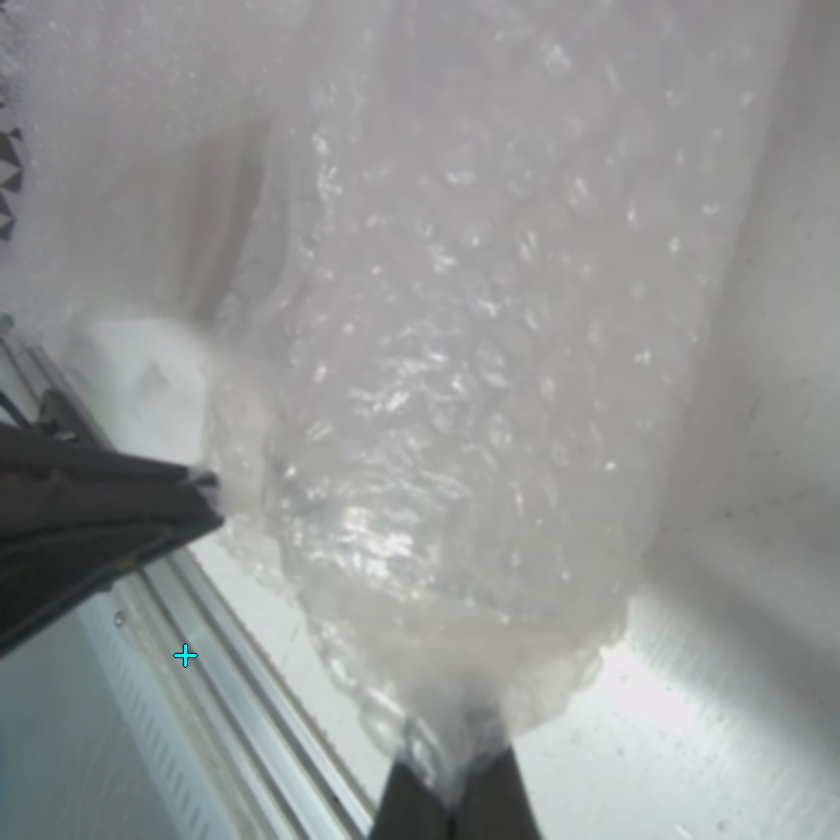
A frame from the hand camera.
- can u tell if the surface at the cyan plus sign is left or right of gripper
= left
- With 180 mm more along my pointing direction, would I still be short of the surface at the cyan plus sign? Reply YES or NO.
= NO
